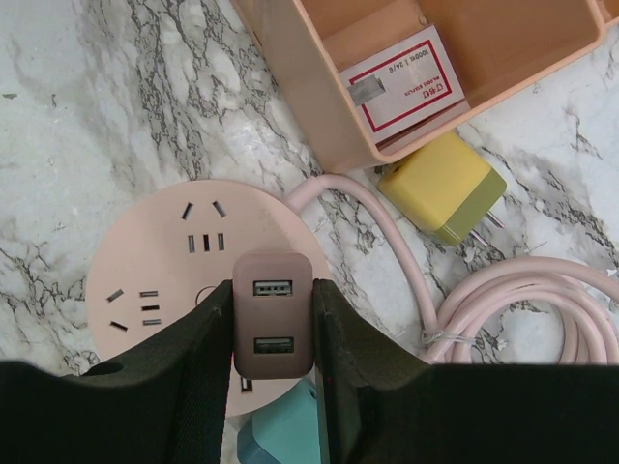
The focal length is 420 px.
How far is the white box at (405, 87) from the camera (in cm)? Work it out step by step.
Physical size ~ 3.6 cm
Opposite edges: (386, 49), (422, 120)
Size in pixels = sqrt((422 - 386)**2 + (120 - 49)**2) = 80 px
Depth = focal length * physical size / size in pixels = 420 * 3.6 / 80 = 18.9 cm
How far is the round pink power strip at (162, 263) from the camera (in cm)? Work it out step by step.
Physical size ~ 9.6 cm
Opposite edges: (86, 291), (296, 215)
Size in pixels = sqrt((296 - 86)**2 + (291 - 215)**2) = 223 px
Depth = focal length * physical size / size in pixels = 420 * 9.6 / 223 = 18.1 cm
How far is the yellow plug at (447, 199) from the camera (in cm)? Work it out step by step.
Physical size ~ 4.2 cm
Opposite edges: (420, 228), (483, 161)
Size in pixels = sqrt((483 - 420)**2 + (228 - 161)**2) = 92 px
Depth = focal length * physical size / size in pixels = 420 * 4.2 / 92 = 19.2 cm
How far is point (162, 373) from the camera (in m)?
0.069
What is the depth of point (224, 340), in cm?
12.4
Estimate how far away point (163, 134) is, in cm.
20.3
